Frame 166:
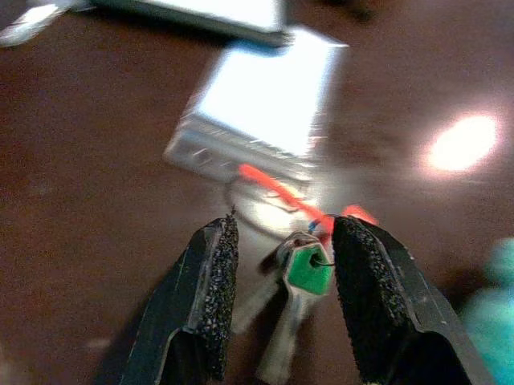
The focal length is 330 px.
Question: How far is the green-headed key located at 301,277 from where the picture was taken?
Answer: 11.3 centimetres

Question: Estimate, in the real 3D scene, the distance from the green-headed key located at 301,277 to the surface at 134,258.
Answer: 5.7 centimetres

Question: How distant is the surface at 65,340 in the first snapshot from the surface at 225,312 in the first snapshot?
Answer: 5.4 centimetres

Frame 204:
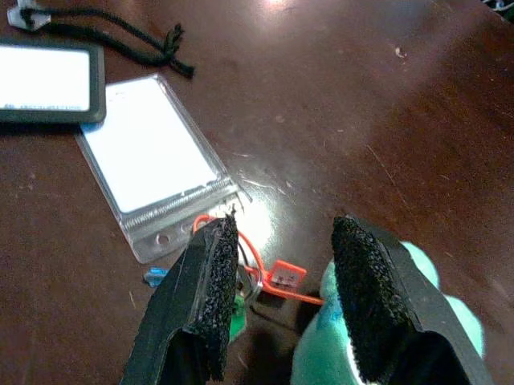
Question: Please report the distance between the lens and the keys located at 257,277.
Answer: 14.9 centimetres

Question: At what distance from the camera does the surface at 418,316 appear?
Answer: 6.8 centimetres

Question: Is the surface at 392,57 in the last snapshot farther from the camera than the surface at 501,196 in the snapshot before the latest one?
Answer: Yes

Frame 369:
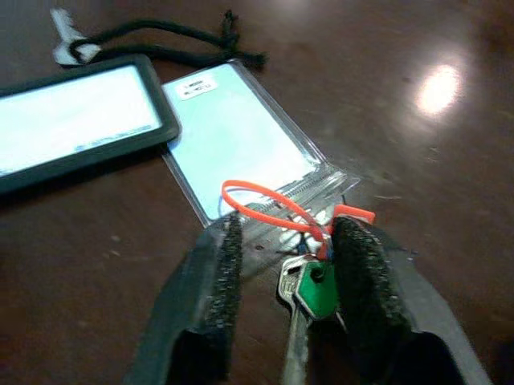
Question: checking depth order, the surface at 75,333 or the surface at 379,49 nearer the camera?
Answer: The surface at 75,333

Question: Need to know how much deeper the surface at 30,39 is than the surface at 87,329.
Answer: 6.6 centimetres

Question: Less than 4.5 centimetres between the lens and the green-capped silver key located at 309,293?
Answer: No

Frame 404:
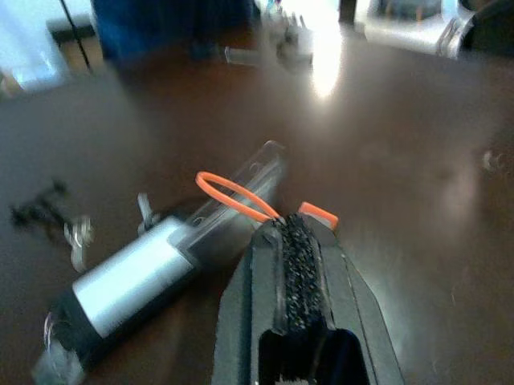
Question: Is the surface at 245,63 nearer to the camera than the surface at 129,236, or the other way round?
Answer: The surface at 129,236

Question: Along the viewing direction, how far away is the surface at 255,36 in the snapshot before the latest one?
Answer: 18.1 centimetres

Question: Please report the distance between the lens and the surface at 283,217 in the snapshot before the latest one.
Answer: 12.7 centimetres

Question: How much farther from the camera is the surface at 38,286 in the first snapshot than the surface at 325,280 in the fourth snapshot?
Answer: 2.3 centimetres

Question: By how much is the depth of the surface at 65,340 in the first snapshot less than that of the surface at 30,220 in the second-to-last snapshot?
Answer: 2.4 centimetres

